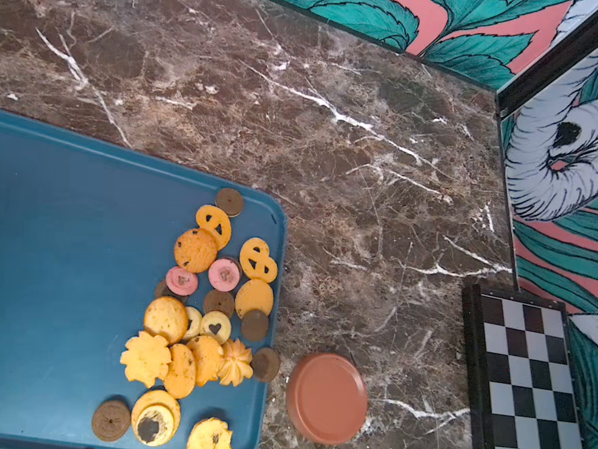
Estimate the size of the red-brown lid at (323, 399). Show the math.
Real span ≈ 8.6 cm
Edge pixels: (286, 399), (368, 399)
Span in the image = 368 − 286 = 82 px
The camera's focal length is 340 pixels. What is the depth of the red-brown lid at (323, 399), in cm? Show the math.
Distance from the camera = focal length × real span ÷ span in the image = 340 × 8.6 ÷ 82 = 35.7 cm
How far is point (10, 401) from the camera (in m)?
0.280
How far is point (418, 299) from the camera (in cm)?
42.7
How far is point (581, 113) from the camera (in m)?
0.506
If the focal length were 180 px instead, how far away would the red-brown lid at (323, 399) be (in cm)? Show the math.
Distance from the camera = focal length × real span ÷ span in the image = 180 × 8.6 ÷ 82 = 18.9 cm
